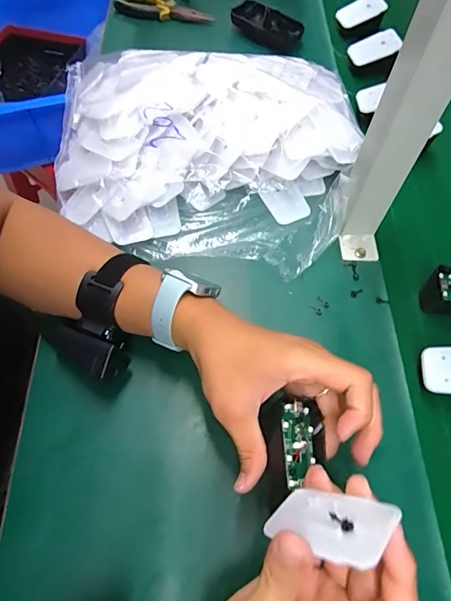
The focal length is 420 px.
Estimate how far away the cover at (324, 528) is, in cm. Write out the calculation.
Edges: (275, 510), (388, 542)
True size ≈ 6.4 cm
Size in pixels = √((388 - 275)² + (542 - 510)²) = 117 px
Distance = focal length × true size / size in pixels = 420 × 6.4 / 117 = 23.0 cm
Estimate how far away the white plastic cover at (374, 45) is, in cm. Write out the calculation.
Edges: (349, 60), (400, 37)
True size ≈ 8.0 cm
Size in pixels = √((400 - 349)² + (60 - 37)²) = 56 px
Distance = focal length × true size / size in pixels = 420 × 8.0 / 56 = 60.0 cm
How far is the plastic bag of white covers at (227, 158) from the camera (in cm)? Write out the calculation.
Edges: (55, 160), (355, 160)
True size ≈ 34.1 cm
Size in pixels = 355 - 55 = 300 px
Distance = focal length × true size / size in pixels = 420 × 34.1 / 300 = 47.7 cm
